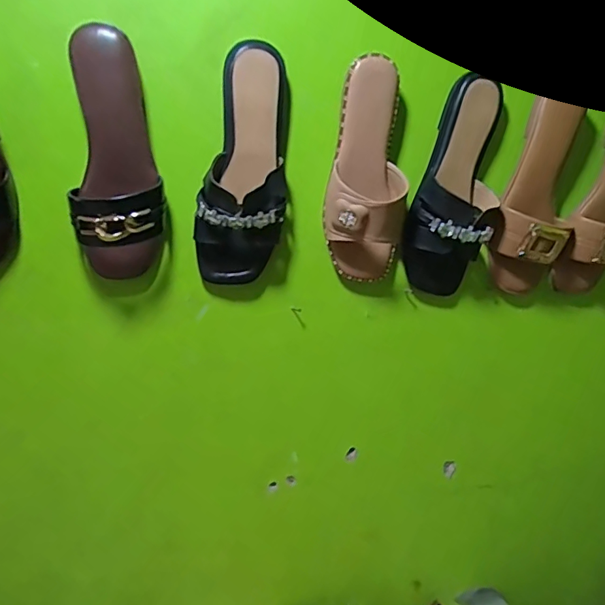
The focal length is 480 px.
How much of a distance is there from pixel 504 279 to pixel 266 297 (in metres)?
0.31

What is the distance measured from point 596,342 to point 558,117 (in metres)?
0.32

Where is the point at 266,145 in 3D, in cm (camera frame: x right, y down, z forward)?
(-3.9, -16.8, 51.2)

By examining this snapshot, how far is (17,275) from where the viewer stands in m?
0.52

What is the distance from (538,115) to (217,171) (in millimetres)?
381

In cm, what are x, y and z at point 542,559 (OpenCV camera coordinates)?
(39.1, 41.8, 78.1)

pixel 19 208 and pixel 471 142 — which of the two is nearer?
pixel 19 208

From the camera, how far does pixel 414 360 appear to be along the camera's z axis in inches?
25.86

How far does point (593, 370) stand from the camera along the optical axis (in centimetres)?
68.9

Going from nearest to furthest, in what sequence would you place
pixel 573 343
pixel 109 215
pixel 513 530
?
1. pixel 109 215
2. pixel 573 343
3. pixel 513 530

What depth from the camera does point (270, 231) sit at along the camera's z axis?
53.5cm

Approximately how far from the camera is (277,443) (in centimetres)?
65.4

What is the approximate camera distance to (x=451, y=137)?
1.845 feet

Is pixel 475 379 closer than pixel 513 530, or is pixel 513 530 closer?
pixel 475 379

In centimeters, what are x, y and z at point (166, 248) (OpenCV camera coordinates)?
(-15.5, -6.2, 54.8)

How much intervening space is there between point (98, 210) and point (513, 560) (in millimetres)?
796

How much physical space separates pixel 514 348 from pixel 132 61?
0.59 m

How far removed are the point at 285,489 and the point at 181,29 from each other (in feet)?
1.90

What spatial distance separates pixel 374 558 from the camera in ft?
2.39

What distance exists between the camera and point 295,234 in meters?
0.57

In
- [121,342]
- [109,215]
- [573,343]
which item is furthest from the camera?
[573,343]

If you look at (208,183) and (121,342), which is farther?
(121,342)

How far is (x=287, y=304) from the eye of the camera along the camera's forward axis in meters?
0.59
